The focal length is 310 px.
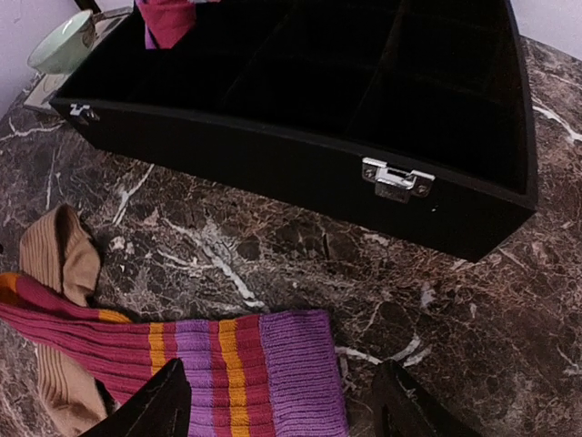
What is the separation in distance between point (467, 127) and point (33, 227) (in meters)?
0.362

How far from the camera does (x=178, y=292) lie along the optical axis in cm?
19.7

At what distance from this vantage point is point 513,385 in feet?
0.429

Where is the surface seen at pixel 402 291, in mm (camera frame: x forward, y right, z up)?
(170, 70, -42)

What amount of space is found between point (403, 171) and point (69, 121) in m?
0.281

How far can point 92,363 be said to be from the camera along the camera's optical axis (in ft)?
0.558

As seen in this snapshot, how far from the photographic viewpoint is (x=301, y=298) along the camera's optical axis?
18.1 cm

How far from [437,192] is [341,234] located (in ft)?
0.258

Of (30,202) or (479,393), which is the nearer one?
(479,393)

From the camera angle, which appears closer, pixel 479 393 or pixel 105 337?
pixel 479 393

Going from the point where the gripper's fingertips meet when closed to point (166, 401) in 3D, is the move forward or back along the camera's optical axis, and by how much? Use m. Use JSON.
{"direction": "back", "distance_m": 0.019}

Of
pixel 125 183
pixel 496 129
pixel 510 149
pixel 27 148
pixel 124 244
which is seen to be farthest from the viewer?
pixel 27 148

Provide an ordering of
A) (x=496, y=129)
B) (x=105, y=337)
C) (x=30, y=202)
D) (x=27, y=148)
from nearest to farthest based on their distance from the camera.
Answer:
1. (x=496, y=129)
2. (x=105, y=337)
3. (x=30, y=202)
4. (x=27, y=148)

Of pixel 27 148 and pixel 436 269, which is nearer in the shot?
pixel 436 269

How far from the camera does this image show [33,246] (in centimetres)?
22.7

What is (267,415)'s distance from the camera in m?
0.149

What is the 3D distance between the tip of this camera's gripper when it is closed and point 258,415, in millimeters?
81

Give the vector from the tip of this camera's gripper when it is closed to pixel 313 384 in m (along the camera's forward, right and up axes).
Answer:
(0.060, 0.016, -0.038)

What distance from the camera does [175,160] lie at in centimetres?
21.9

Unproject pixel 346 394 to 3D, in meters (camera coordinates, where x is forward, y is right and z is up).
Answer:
(0.153, 0.035, -0.097)

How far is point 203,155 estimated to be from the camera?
0.191m

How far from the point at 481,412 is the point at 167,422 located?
16.6 cm

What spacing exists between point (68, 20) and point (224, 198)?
1.400 ft

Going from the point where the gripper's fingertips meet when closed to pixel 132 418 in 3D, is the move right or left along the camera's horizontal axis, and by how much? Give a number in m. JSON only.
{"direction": "left", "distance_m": 0.036}

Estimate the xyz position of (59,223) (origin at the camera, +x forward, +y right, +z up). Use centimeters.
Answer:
(22.7, -19.6, -0.4)

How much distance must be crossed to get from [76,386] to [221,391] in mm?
120

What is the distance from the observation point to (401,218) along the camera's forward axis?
158 millimetres
